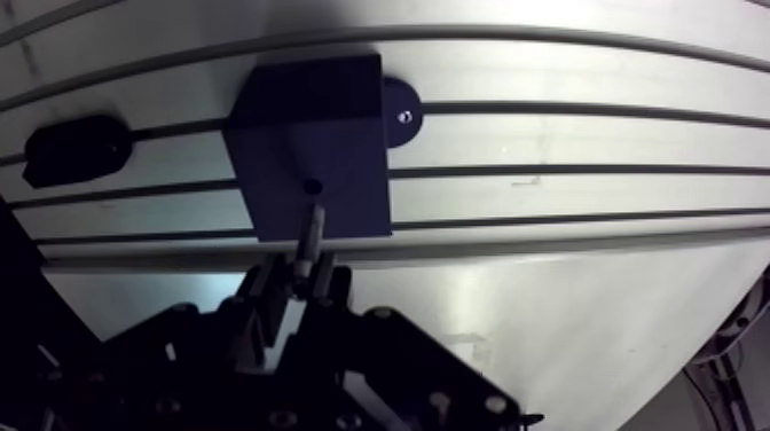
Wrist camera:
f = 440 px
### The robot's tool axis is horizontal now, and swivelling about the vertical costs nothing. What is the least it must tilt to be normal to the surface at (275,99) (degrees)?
3

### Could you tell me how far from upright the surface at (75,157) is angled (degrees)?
74

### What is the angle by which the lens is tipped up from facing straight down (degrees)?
41

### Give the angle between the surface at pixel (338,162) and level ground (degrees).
1

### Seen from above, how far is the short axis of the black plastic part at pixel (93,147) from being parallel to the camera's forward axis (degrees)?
0

